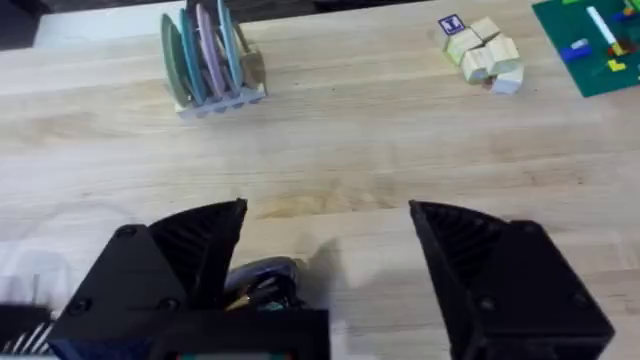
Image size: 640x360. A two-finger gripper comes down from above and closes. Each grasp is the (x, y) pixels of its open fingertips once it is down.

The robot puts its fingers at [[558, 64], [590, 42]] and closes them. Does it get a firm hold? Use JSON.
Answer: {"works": true}

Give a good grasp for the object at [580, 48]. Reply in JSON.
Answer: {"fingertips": [[568, 34], [577, 73]]}

